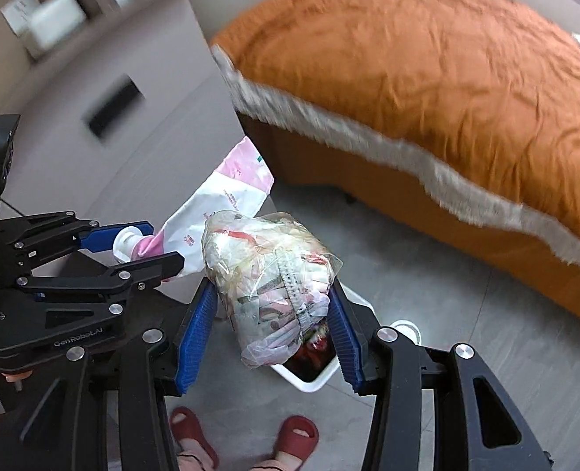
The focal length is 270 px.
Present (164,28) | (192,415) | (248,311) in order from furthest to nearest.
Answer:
(192,415) > (164,28) > (248,311)

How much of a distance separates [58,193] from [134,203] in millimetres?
128

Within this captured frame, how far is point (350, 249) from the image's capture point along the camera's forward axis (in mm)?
706

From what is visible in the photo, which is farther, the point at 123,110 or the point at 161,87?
the point at 161,87

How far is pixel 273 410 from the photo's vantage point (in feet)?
2.078

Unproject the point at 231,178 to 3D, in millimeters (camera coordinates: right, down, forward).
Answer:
(-33, -32, 146)

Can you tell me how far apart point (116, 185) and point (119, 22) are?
0.206 meters

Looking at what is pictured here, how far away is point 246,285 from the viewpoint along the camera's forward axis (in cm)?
9.2

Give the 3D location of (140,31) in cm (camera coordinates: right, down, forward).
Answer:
(-16.3, -22.7, 20.3)

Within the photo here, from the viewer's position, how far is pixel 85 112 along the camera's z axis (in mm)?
206

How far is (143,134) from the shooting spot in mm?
297

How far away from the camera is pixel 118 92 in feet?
0.755

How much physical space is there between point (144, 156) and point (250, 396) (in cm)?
65.7

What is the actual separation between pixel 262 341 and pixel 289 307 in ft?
0.056

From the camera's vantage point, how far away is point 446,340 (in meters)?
0.582

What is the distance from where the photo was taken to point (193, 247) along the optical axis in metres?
0.151

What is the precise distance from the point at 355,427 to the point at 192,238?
741 millimetres

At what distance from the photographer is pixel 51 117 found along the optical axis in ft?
0.561

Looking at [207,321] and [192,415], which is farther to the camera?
[192,415]

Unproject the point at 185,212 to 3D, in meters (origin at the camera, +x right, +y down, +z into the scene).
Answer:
(-0.059, -0.012, 0.145)

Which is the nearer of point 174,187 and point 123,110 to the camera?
point 123,110

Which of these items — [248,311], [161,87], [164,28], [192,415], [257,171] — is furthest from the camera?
[192,415]

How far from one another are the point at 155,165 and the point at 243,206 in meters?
0.265
